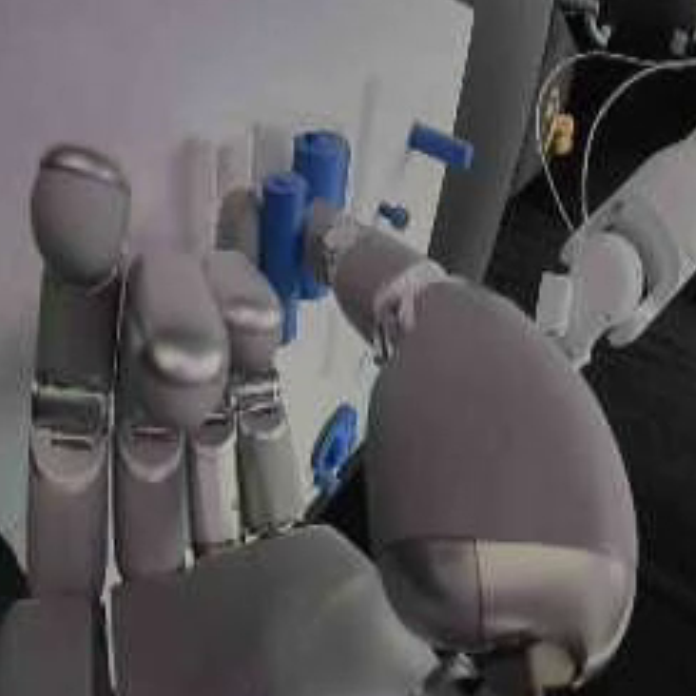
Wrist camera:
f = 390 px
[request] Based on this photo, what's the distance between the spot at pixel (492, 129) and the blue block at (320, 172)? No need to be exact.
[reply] 39cm.
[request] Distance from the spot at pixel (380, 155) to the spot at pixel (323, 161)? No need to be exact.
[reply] 10cm.
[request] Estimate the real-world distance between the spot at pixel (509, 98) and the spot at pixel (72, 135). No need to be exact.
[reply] 53cm.
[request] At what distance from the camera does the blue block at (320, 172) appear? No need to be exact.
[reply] 15cm.
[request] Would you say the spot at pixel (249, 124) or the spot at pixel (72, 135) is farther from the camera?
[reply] The spot at pixel (249, 124).
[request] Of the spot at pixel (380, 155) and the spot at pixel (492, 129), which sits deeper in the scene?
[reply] The spot at pixel (492, 129).
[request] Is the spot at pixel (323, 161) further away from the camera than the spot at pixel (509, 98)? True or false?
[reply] False.
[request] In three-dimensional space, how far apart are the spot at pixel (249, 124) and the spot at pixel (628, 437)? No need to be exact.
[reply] 161cm.
